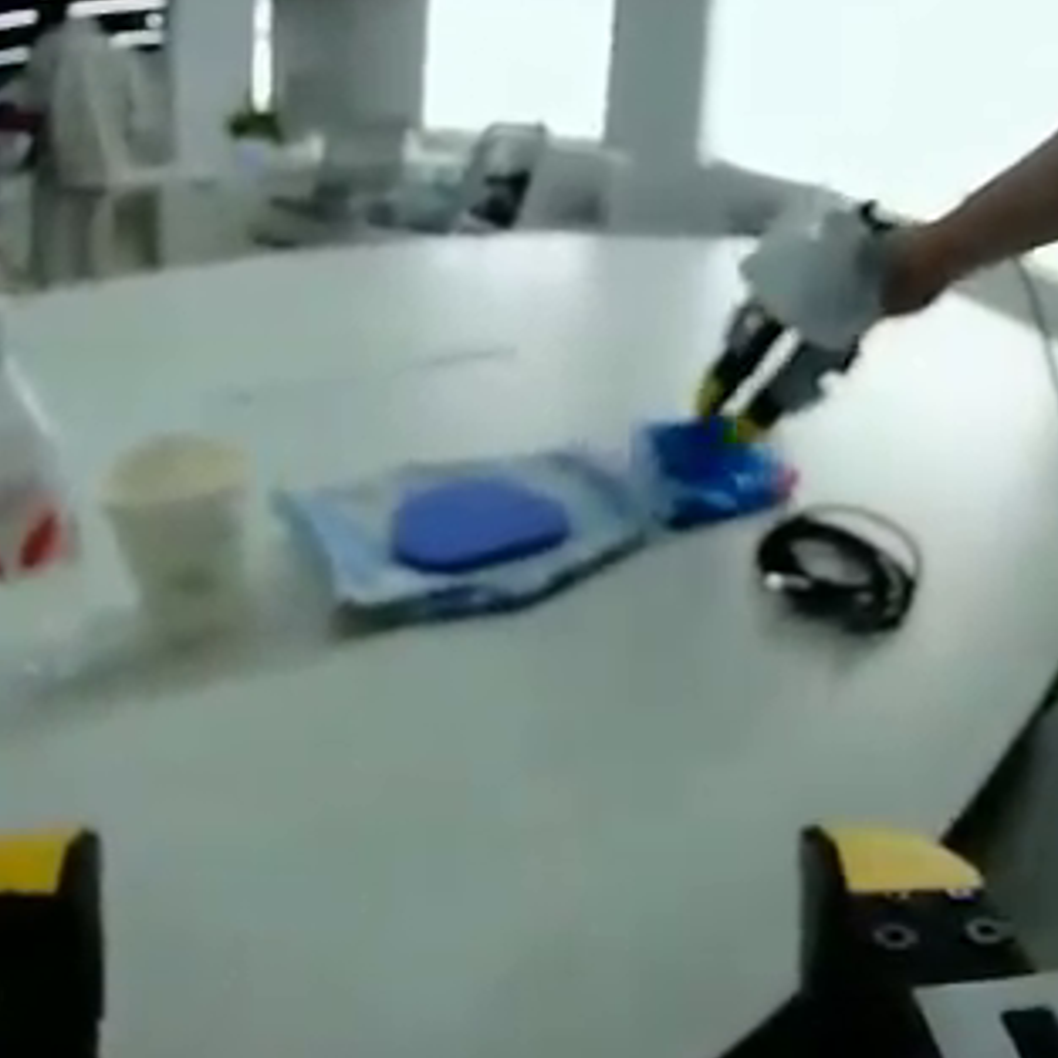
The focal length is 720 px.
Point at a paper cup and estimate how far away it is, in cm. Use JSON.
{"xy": [177, 491], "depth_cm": 30.3}
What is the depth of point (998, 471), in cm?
54.9
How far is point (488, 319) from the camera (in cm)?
80.3
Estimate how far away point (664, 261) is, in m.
1.22
